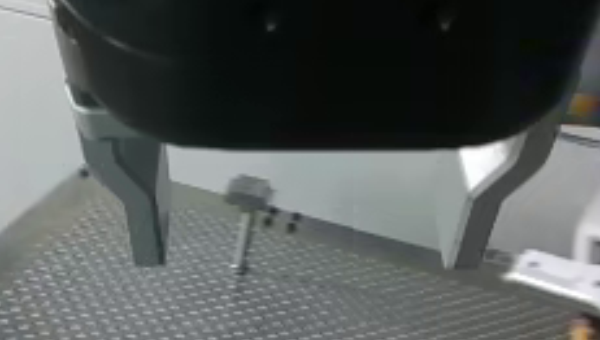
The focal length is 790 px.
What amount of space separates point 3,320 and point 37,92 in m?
0.882

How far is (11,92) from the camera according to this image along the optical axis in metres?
1.503

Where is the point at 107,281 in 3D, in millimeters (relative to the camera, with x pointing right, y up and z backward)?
(-192, -112, -775)

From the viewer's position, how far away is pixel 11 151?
1.559 metres

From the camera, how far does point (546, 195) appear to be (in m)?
1.382

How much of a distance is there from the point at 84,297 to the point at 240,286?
0.160 m

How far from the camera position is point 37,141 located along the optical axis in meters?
1.535

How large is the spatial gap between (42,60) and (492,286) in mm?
954

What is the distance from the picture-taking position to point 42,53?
4.774 feet

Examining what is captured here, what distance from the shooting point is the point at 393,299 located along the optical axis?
844 mm

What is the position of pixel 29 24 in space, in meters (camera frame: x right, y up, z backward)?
(-0.497, 0.268, -1.440)

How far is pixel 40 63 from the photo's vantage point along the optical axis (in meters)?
1.467

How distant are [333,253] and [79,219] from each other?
0.292 metres

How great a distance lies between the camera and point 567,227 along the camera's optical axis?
1.393 metres

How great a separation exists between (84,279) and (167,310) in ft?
0.303

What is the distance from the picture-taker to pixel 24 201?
1.601 m

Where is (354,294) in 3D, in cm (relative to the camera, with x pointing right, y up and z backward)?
(5.8, -13.2, -83.6)

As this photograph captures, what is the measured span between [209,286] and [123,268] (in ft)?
0.297
